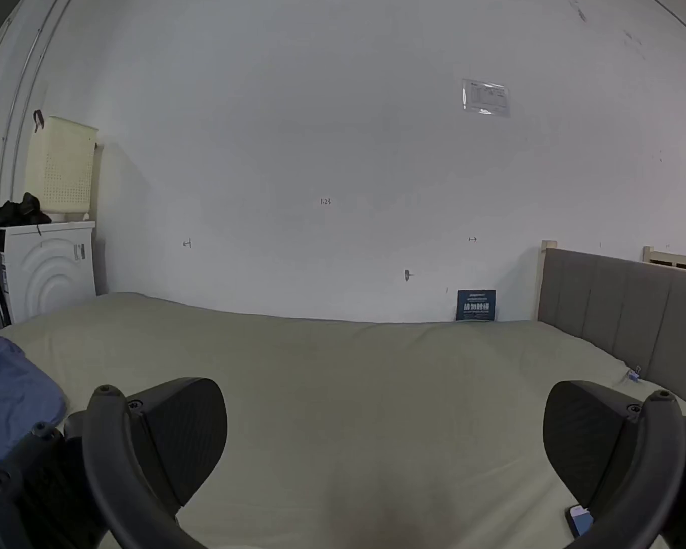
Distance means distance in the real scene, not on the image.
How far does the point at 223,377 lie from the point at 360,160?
0.890 m

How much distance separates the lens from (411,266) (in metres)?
1.122

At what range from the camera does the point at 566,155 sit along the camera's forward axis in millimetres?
966

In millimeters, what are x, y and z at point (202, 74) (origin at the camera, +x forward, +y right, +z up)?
(1039, -714, 908)

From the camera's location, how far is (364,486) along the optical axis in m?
0.352

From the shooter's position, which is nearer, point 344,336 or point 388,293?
point 344,336

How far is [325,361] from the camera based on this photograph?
30.31 inches

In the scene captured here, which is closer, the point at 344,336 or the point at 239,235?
the point at 344,336

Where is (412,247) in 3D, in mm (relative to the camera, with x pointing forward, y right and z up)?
(1108, 277, 108)

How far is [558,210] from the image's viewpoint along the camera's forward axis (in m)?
1.018

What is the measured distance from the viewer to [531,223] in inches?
41.04

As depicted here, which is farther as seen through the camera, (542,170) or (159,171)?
(159,171)

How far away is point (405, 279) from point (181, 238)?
1011 millimetres

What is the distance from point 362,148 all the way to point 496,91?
0.670 metres

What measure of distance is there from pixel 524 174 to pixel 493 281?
49.7 centimetres

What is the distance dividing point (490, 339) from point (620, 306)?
441mm

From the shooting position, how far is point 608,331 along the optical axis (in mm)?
568

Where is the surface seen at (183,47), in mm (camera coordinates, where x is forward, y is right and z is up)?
(1015, -888, 1108)

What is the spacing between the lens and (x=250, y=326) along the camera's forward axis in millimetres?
1027

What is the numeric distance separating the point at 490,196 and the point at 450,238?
0.834ft

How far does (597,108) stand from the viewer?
886mm
